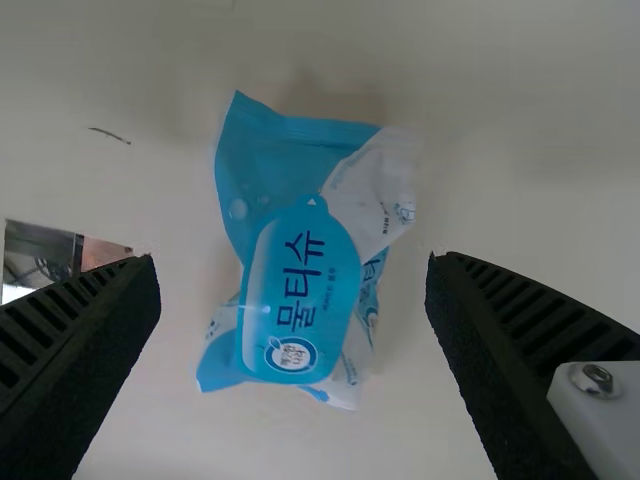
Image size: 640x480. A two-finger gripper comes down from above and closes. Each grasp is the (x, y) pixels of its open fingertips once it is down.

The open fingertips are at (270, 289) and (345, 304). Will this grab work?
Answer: No

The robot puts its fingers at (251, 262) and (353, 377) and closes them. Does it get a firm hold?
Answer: No

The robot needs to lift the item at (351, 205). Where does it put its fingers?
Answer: [[208, 254], [382, 284]]

